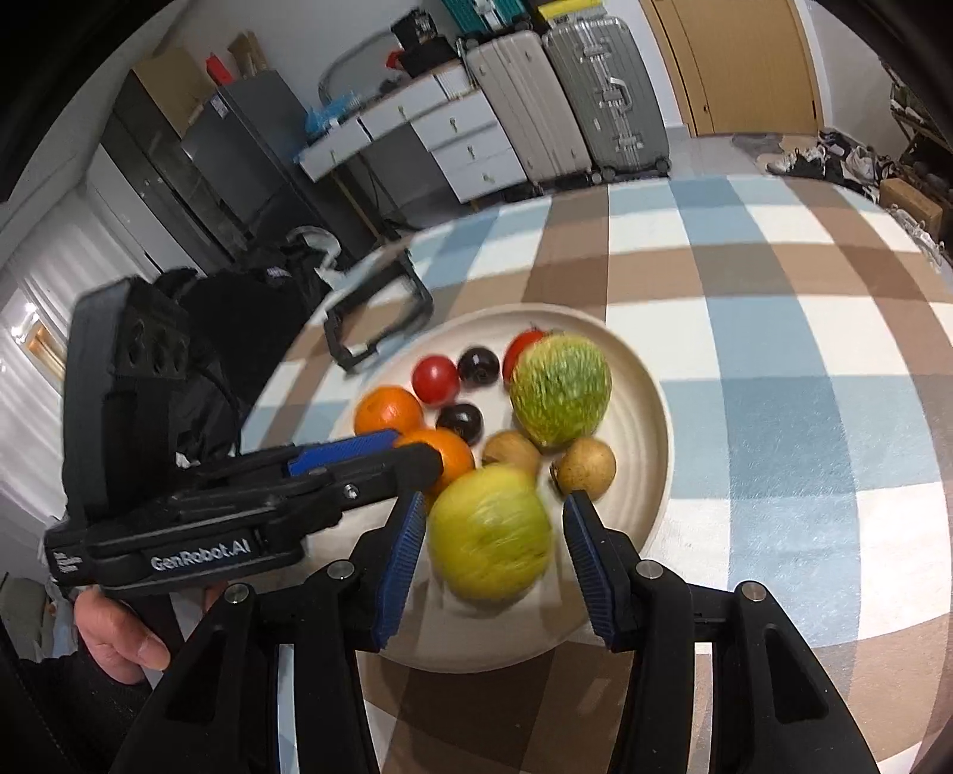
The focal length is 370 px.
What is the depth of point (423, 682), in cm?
14.4
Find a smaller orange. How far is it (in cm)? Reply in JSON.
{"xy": [385, 406], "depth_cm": 18.1}
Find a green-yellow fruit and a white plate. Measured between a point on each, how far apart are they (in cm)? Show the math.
Green-yellow fruit: at (560, 388), depth ≈ 15.3 cm
White plate: at (445, 633), depth ≈ 14.0 cm
Offset in the image plane ≈ 11.9 cm
Depth offset = 15.3 − 14.0 = 1.3 cm
Straight-line distance = √(offset in the image plane² + depth offset²) = √(11.9² + 1.3²) = 12.0 cm
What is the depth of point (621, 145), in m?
1.180
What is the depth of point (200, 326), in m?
0.582
